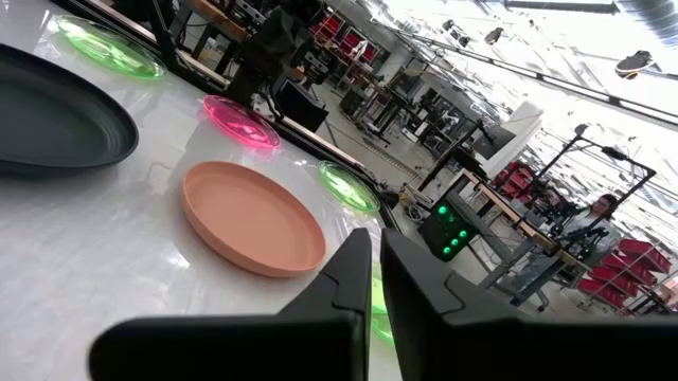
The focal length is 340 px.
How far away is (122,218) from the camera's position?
29.2 cm

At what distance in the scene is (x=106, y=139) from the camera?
36.3 centimetres

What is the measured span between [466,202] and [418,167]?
109.4 cm

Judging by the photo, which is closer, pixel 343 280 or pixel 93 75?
pixel 343 280

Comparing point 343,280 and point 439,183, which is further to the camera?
point 439,183

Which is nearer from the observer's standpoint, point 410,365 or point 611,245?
point 410,365

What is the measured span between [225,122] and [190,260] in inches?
13.25

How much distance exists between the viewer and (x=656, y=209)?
9.906 feet

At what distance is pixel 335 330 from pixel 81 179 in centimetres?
34.6

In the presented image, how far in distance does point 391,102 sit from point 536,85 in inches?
69.22

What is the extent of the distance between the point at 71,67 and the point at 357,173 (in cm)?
58.3

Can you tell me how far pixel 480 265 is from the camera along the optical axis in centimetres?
363.8

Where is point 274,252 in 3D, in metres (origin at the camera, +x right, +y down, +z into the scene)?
(-0.071, 0.069, 0.391)

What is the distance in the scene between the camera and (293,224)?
467mm

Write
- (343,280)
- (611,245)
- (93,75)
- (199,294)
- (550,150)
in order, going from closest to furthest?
1. (343,280)
2. (199,294)
3. (93,75)
4. (611,245)
5. (550,150)

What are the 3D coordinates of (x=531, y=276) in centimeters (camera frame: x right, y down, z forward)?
(164.6, 72.4, 291.2)

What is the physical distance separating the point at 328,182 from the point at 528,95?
14.439 feet

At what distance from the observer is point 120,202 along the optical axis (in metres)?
0.305

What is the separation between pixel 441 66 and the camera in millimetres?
4525

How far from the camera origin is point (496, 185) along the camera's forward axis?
10.178ft

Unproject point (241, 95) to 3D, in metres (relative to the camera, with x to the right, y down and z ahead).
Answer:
(-0.196, -0.195, 0.698)

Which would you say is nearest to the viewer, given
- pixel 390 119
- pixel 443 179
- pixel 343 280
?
pixel 343 280

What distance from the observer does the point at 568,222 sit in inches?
110.62
